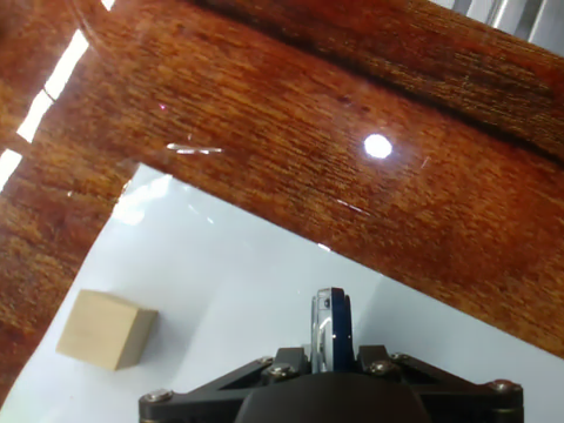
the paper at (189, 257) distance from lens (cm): 28.7
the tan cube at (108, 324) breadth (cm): 3.8
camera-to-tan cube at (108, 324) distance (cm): 25.1
